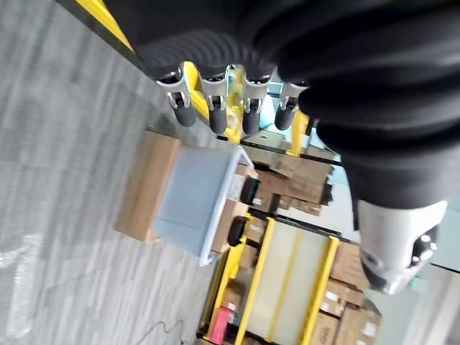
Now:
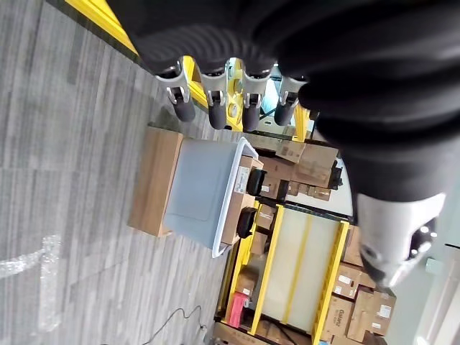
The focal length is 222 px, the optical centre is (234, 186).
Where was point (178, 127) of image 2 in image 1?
[176, 134]
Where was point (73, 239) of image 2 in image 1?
[56, 240]
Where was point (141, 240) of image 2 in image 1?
[127, 246]
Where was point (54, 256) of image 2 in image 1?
[32, 257]
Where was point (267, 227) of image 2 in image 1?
[257, 240]
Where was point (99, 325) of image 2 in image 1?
[75, 334]
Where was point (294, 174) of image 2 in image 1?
[286, 188]
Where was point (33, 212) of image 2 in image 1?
[17, 208]
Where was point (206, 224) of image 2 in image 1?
[197, 232]
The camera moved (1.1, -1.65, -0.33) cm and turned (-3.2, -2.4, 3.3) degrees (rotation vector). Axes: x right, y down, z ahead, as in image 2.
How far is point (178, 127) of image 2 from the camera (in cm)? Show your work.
Match in image 1: (176, 134)
Lens distortion: small
With the camera's turn undone = (176, 134) rotated by (3.2, 2.4, -3.3) degrees = (182, 125)
Shift in x = 182 − 178 = 4 px, too small to triangulate
Depth by eye ≈ 127.0 cm
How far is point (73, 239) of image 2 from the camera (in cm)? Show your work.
Match in image 1: (56, 240)
Lens distortion: small
With the camera's turn undone = (56, 240) rotated by (3.2, 2.4, -3.3) degrees = (76, 235)
Shift in y = 235 − 239 = -4 px, too small to triangulate
Depth by eye ≈ 81.0 cm
